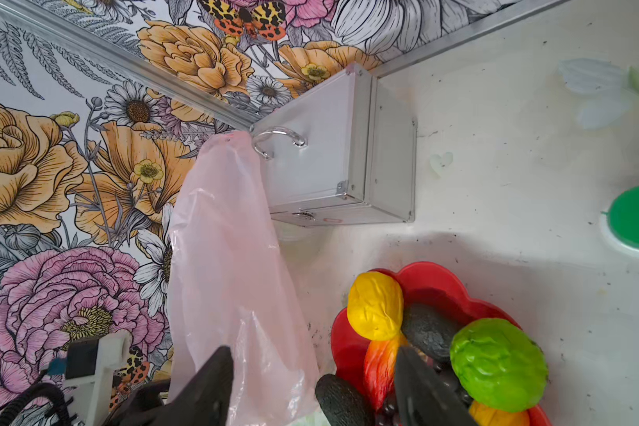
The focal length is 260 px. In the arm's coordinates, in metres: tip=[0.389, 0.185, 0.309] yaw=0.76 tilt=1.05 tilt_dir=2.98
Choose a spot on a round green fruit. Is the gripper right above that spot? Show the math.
Round green fruit: at (499, 365)
Where the gripper would land: (490, 322)
Error right in the picture ≈ 0.006 m
Error up in the picture ≈ -0.029 m
Picture right, in the arm's axes = (cos(yaw), sin(yaw)) = (cos(0.76), sin(0.76)) = (0.725, 0.689)
Picture up, in the arm's axes = (-sin(yaw), cos(yaw)) = (-0.689, 0.725)
Move = error right * picture right + error up * picture up = 0.006 * (0.725, 0.689) + (-0.029) * (-0.689, 0.725) = (0.024, -0.017) m
Target = tip + move = (0.389, 0.185) + (0.024, -0.017) = (0.413, 0.168) m
Length of the move = sqrt(0.024^2 + (-0.017)^2) = 0.029 m
Lined up (within 0.02 m)? 0.029 >= 0.02, so no
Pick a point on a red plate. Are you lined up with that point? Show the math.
Red plate: at (431, 287)
Where the gripper would land: (490, 322)
Error right in the picture ≈ -0.074 m
Error up in the picture ≈ 0.031 m
Picture right, in the arm's axes = (cos(yaw), sin(yaw)) = (cos(0.76), sin(0.76)) = (0.725, 0.689)
Picture up, in the arm's axes = (-sin(yaw), cos(yaw)) = (-0.689, 0.725)
Move = error right * picture right + error up * picture up = -0.074 * (0.725, 0.689) + 0.031 * (-0.689, 0.725) = (-0.075, -0.029) m
Target = tip + move = (0.389, 0.185) + (-0.075, -0.029) = (0.314, 0.156) m
Length of the move = sqrt((-0.075)^2 + (-0.029)^2) = 0.080 m
Lined up (within 0.02 m)? 0.080 >= 0.02, so no
